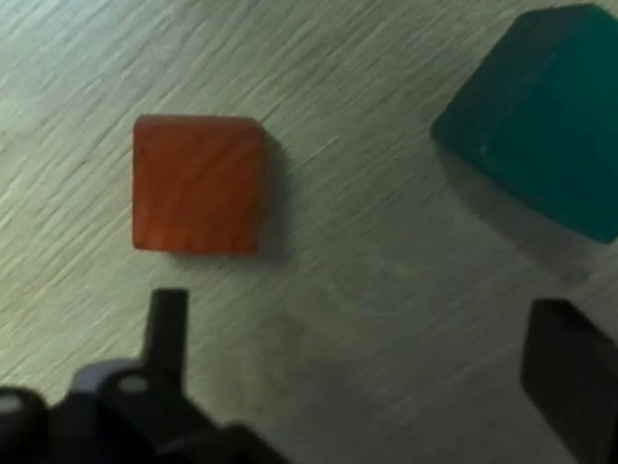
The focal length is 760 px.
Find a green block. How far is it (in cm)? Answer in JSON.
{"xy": [588, 129], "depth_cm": 21.3}
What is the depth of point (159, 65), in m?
0.253
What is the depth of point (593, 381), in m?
0.136
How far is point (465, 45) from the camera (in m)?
0.254
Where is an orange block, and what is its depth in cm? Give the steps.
Location: (200, 186)
Edge pixels: (200, 116), (200, 254)
Size in pixels = 254 − 116 = 138 px
Real size ≈ 4.2 cm
Depth = focal length × real size ÷ size in pixels = 760 × 4.2 ÷ 138 = 23.1 cm
